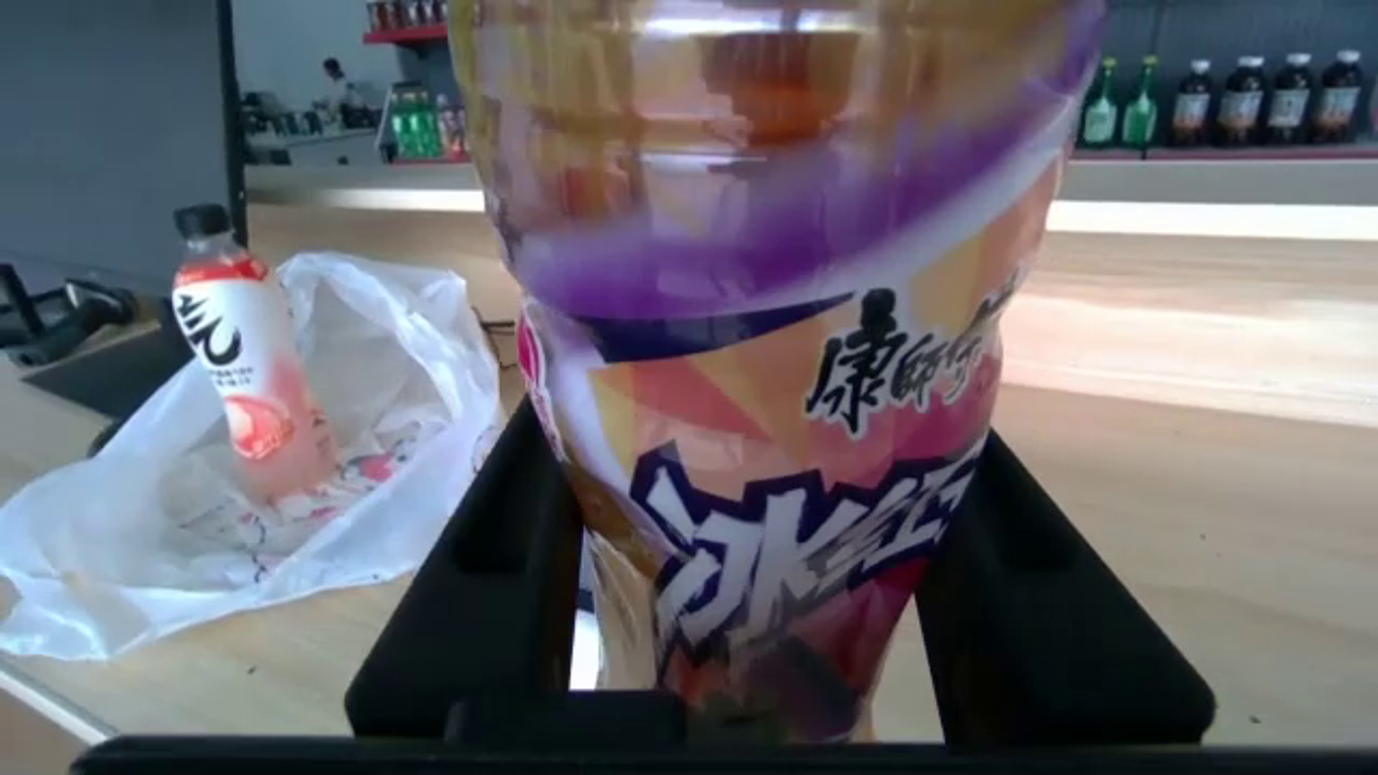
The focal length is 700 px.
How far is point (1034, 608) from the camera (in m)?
0.074
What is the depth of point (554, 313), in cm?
7.2
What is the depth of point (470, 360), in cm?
53.2
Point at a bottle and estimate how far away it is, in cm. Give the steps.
Pixel: (231, 311)
Edges: (190, 207), (303, 489)
Size in pixels = sqrt((303 - 190)**2 + (489 - 207)**2) = 304 px
Actual size ~ 20.5 cm
Distance from the camera = focal length * actual size / size in pixels = 700 * 20.5 / 304 = 47.2 cm
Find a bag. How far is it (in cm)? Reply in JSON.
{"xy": [145, 552], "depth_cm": 44.2}
